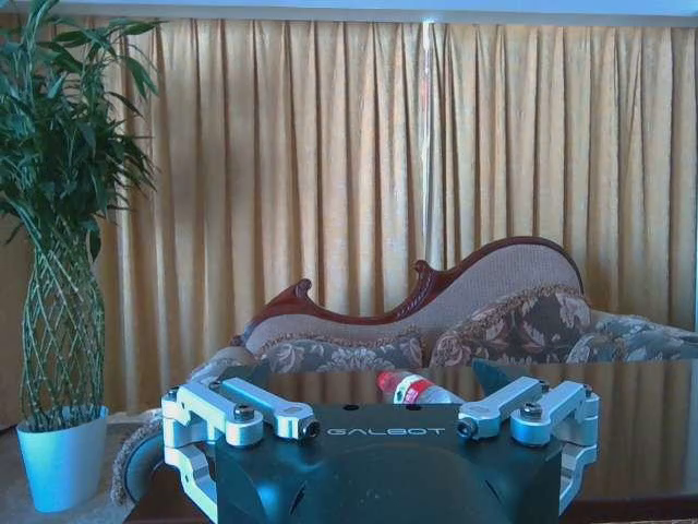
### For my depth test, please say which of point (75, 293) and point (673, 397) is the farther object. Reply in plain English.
Of point (75, 293) and point (673, 397), the one farther from the camera is point (75, 293).

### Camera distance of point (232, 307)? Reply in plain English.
The depth of point (232, 307) is 2.55 m.

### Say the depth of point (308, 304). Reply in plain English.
The camera depth at point (308, 304) is 2.03 m.

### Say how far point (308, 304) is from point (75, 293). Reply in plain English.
A string stretched from point (308, 304) to point (75, 293) would measure 0.98 m.

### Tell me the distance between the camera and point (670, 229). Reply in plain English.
Point (670, 229) has a depth from the camera of 2.68 m.

